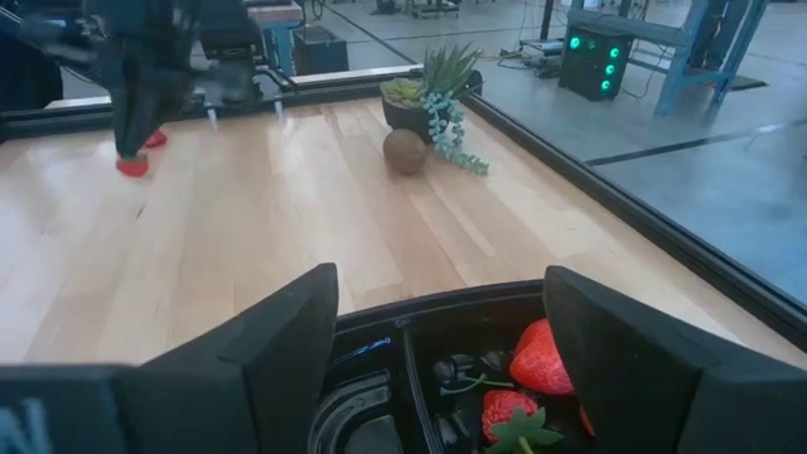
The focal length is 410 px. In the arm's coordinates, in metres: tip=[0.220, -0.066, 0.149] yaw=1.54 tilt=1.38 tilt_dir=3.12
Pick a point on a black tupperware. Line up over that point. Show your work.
Black tupperware: at (377, 314)
Where the gripper would land: below the image
Error right in the image: about -0.028 m
Error up in the image: about 0.103 m
Image right, in the arm's axes = (cos(yaw), sin(yaw)) = (cos(1.54), sin(1.54)) = (0.031, 1.000)
Image up, in the arm's axes = (-sin(yaw), cos(yaw)) = (-1.000, 0.031)
Move = error right * image right + error up * image up = -0.028 * (0.031, 1.000) + 0.103 * (-1.000, 0.031) = (-0.104, -0.025) m
Goal = tip + move = (0.220, -0.066) + (-0.104, -0.025) = (0.116, -0.091) m
Length of the move = sqrt((-0.104)^2 + (-0.025)^2) = 0.107 m
Already lined up (within 0.02 m)? 0.107 >= 0.02, so no
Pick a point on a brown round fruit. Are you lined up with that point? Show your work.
Brown round fruit: at (404, 150)
Where the gripper would land: below the image
Error right in the image: about -0.012 m
Error up in the image: about 0.380 m
Image right, in the arm's axes = (cos(yaw), sin(yaw)) = (cos(1.54), sin(1.54)) = (0.031, 1.000)
Image up, in the arm's axes = (-sin(yaw), cos(yaw)) = (-1.000, 0.031)
Move = error right * image right + error up * image up = -0.012 * (0.031, 1.000) + 0.380 * (-1.000, 0.031) = (-0.380, 0.000) m
Goal = tip + move = (0.220, -0.066) + (-0.380, 0.000) = (-0.160, -0.066) m
Length of the move = sqrt((-0.380)^2 + 0.000^2) = 0.380 m
Lined up (within 0.02 m)? 0.380 >= 0.02, so no
